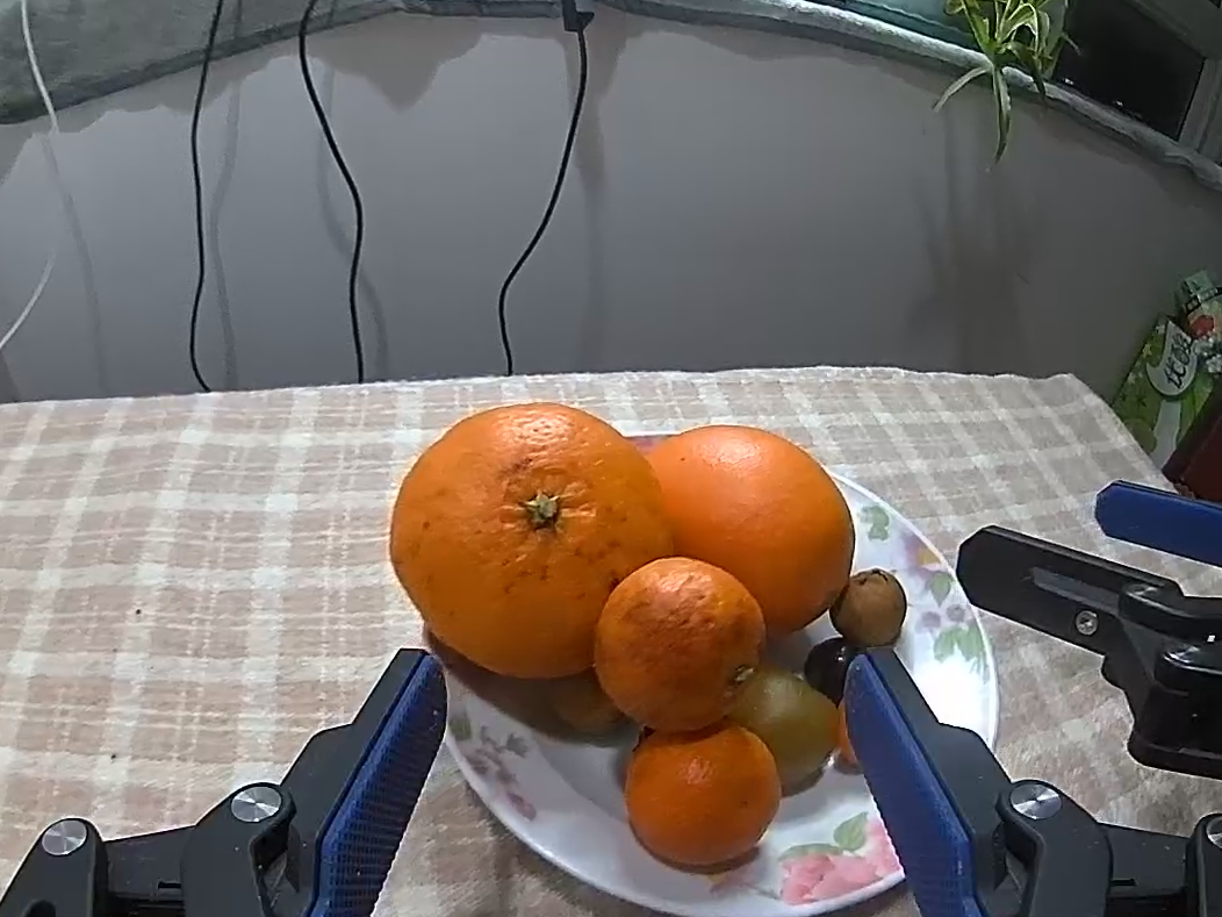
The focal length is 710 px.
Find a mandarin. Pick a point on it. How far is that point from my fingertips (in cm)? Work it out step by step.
Where the fingertips would meet: pixel (644, 659), depth ≈ 13.1 cm
Mandarin: pixel (678, 644), depth ≈ 14.3 cm
Forward = object depth − fingertip depth = 14.3 − 13.1 = 1.2 cm
Right of the fingertips ≈ 0.7 cm
Down from the fingertips ≈ 0.0 cm
Total distance = √(forward² + right² + down²) = √(1.2² + 0.7² + 0.0²) = 1.4 cm
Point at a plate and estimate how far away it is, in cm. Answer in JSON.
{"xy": [963, 632], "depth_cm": 21.9}
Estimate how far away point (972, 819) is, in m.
0.072
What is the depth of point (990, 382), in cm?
42.5
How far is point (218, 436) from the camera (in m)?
0.270
